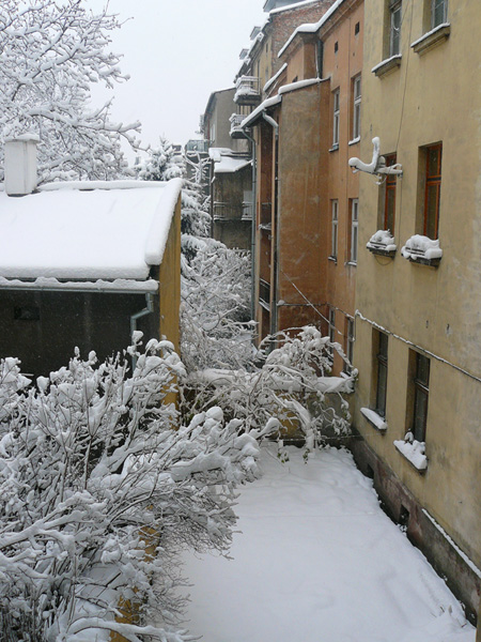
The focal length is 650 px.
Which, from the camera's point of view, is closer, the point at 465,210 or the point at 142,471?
the point at 142,471

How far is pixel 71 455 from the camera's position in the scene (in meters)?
4.73

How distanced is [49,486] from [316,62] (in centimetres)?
1588

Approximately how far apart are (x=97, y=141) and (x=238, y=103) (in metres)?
16.7

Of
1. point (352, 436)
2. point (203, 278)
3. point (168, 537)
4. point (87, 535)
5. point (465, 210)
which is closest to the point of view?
point (87, 535)

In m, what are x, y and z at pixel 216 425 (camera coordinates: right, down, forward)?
(-0.18, 0.78, 4.88)

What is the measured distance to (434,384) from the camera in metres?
8.83

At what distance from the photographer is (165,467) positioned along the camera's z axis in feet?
15.4

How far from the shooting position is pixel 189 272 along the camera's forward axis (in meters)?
16.5

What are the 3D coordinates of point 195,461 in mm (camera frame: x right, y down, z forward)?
(-328, 1013, 4699)

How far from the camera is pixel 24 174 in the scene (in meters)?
10.6

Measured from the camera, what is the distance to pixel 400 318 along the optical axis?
1027 cm

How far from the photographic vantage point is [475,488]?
7.54 metres

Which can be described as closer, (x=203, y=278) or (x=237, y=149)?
(x=203, y=278)

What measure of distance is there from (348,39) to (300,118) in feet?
8.35

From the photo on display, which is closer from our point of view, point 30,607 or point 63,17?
point 30,607

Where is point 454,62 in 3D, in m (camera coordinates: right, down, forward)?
(2.71, -3.26, 8.23)

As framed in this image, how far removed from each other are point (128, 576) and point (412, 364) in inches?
266

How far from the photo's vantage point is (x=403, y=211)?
33.4ft

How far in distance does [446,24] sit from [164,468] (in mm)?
6883

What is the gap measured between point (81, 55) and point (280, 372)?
8030mm

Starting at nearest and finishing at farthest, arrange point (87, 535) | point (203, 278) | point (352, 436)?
point (87, 535) < point (352, 436) < point (203, 278)

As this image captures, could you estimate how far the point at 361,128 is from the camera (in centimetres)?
1252
